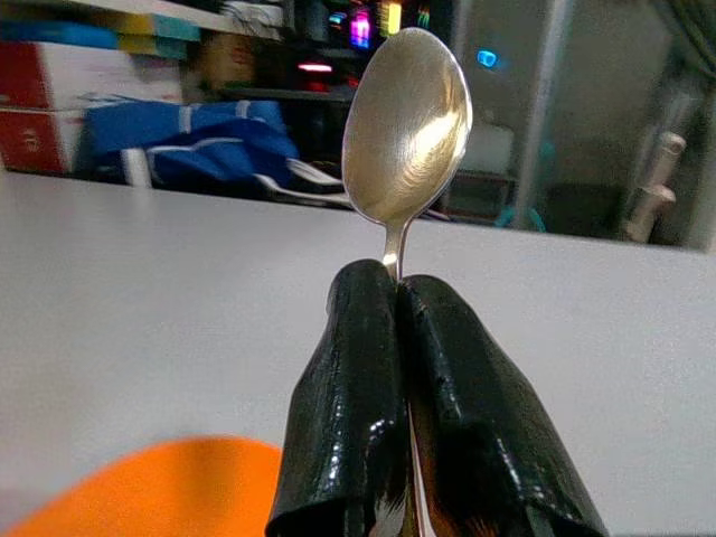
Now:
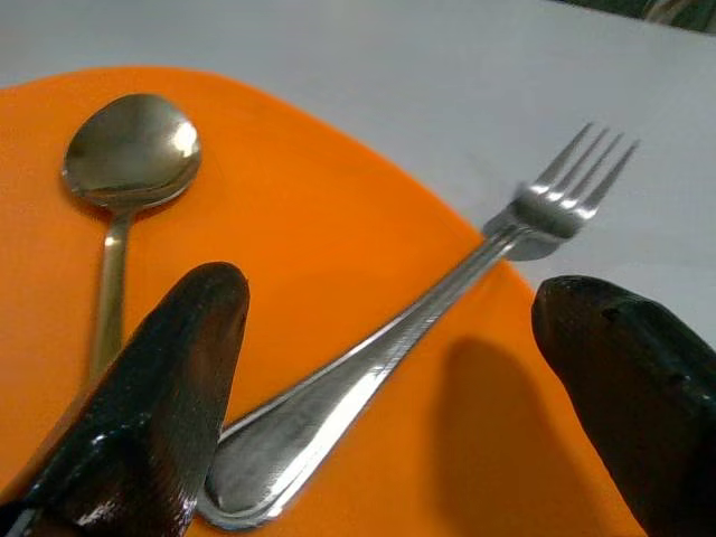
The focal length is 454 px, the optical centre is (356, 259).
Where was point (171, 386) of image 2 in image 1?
on the gripper
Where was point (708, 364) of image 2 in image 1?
on the gripper
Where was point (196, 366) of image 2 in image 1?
on the gripper
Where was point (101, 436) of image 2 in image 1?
on the gripper
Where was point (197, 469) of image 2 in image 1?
on the gripper
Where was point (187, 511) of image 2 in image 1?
on the gripper
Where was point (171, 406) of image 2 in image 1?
on the gripper
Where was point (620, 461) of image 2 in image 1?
on the gripper
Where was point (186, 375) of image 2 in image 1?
on the gripper
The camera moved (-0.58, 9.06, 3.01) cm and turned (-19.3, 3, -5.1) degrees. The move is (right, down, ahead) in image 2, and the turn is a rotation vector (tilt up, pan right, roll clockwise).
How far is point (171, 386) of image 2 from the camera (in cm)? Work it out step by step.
In image 1: it moves with the camera, so can't triangulate
Depth by eye ≈ 6.1 cm
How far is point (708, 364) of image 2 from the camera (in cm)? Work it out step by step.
In image 1: it moves with the camera, so can't triangulate
Depth by eye ≈ 6.3 cm
